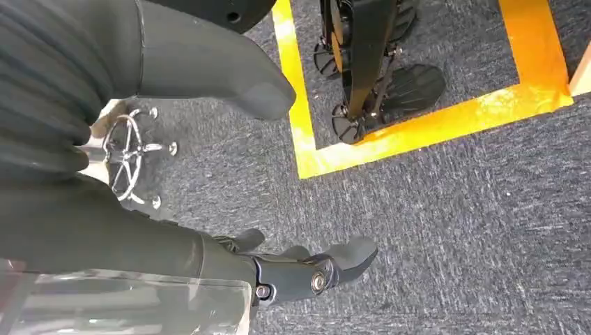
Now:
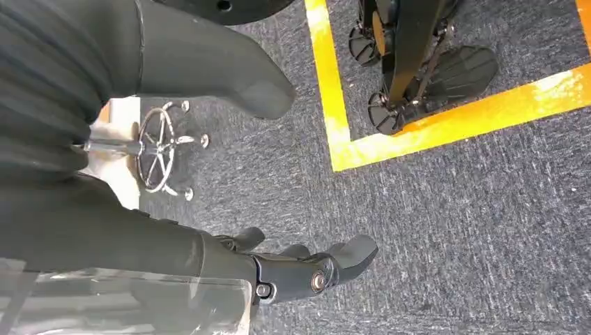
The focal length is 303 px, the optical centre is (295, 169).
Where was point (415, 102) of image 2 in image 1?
[373, 114]
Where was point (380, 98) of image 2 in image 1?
[342, 110]
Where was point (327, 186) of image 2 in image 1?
[293, 193]
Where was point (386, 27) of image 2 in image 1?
[342, 47]
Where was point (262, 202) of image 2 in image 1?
[231, 209]
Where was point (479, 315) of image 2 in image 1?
[432, 311]
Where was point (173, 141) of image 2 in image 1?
[140, 148]
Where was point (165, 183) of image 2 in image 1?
[131, 192]
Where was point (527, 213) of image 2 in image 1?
[471, 215]
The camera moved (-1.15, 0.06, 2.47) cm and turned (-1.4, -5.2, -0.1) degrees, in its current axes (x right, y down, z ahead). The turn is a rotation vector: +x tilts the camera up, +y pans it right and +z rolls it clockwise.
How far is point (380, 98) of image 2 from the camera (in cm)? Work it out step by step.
Match in image 1: (342, 110)
Lens distortion: small
Without the rotation = (342, 110) rotated by (1.4, 5.2, 0.1) degrees = (371, 101)
Shift in x = 371 - 380 = -9 px, too small to triangulate
Depth by eye: about 56.0 cm
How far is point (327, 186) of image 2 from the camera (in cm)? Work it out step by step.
Match in image 1: (293, 193)
Lens distortion: small
Without the rotation = (293, 193) rotated by (1.4, 5.2, 0.1) degrees = (321, 186)
Shift in x = 321 - 327 = -6 px, too small to triangulate
Depth by eye: about 70.9 cm
